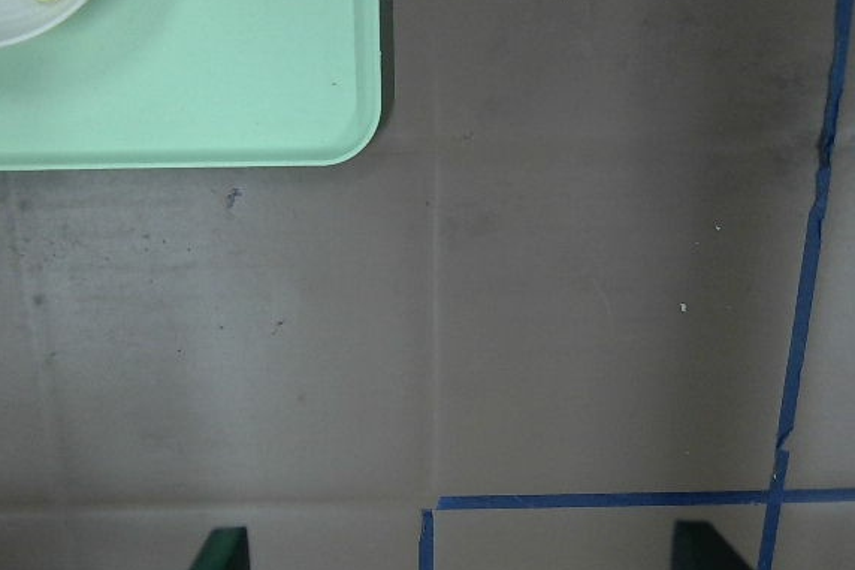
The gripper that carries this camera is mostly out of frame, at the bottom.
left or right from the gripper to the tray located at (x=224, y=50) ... left
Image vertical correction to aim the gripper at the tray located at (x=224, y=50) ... up
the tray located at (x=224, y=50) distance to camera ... 38.8 centimeters
